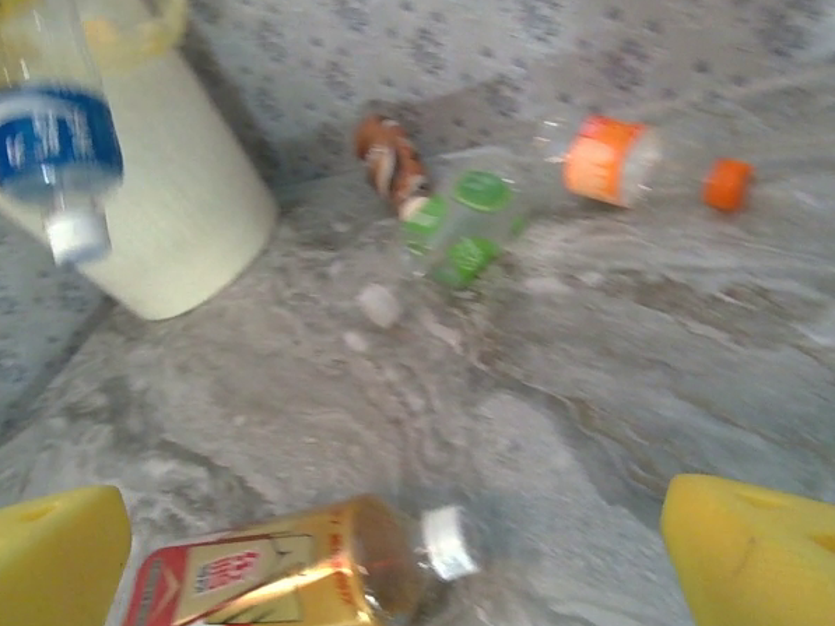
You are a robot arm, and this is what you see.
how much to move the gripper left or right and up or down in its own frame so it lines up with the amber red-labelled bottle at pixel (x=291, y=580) left by 4.5 cm, down by 15.0 cm
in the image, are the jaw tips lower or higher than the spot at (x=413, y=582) higher
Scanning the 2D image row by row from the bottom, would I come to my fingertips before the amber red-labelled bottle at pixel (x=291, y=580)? no
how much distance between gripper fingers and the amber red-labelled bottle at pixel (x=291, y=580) 18.6 cm
